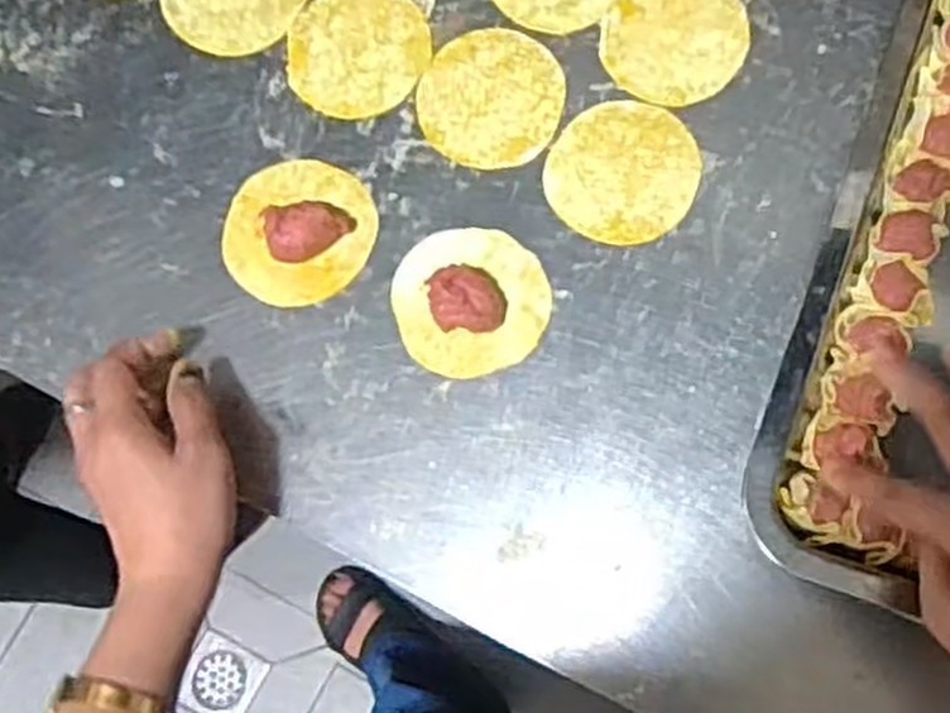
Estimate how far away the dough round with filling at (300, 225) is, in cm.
54.3
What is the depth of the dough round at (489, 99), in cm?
56.7
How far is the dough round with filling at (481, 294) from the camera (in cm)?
53.0
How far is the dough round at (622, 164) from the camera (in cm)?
55.5
